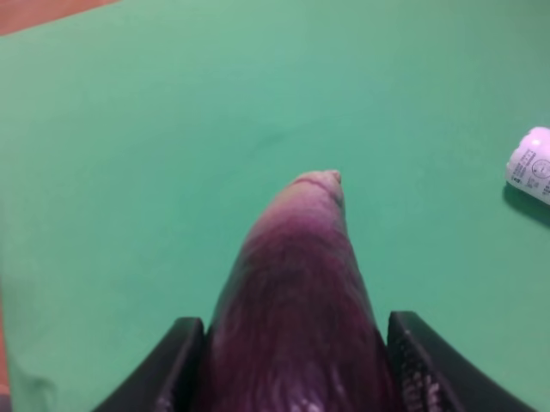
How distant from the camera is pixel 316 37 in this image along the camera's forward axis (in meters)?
0.511

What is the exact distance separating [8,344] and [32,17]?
0.355 m

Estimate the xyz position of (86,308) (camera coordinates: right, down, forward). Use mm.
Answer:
(-133, 71, 369)

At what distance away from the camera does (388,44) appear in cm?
50.2

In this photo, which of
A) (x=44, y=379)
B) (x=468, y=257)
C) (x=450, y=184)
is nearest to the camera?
(x=44, y=379)

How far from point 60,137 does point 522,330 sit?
0.391 meters

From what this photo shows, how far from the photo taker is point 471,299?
0.357 meters

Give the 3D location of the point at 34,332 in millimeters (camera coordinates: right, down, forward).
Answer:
(-165, 86, 362)

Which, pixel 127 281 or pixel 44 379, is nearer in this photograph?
pixel 44 379

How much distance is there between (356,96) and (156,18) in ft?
0.743

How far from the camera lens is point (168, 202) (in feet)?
1.356

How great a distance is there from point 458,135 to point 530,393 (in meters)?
0.209

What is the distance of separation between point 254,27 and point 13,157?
0.837ft

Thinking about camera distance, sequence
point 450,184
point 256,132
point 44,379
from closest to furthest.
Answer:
point 44,379, point 450,184, point 256,132

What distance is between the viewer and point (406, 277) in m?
0.368

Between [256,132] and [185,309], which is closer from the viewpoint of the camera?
[185,309]

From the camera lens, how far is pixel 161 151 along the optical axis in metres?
0.443

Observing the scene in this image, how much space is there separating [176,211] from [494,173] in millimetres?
251

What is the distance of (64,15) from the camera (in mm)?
549

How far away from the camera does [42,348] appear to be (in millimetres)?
355

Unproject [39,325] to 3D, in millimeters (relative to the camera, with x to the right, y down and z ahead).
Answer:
(-163, 82, 364)

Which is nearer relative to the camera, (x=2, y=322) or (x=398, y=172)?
(x=2, y=322)

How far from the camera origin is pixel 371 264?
1.231 feet
